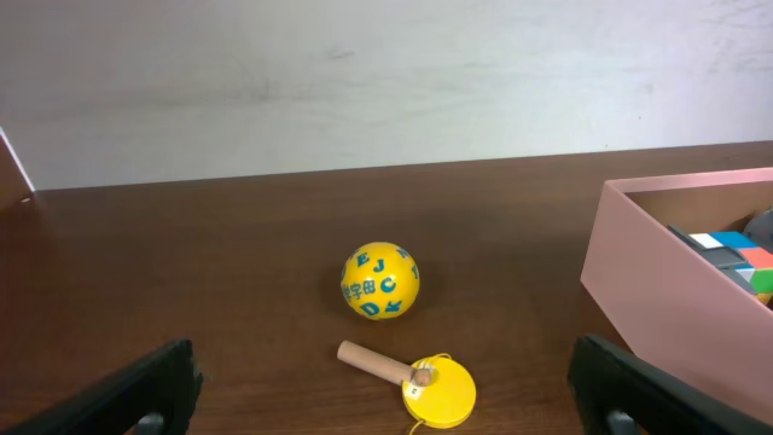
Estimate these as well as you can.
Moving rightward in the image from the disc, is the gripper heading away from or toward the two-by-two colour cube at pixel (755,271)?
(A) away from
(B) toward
(B)
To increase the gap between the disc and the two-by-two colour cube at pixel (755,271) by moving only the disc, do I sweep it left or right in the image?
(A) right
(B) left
(B)
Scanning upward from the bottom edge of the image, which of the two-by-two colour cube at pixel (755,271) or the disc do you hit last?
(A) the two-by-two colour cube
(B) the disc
(A)
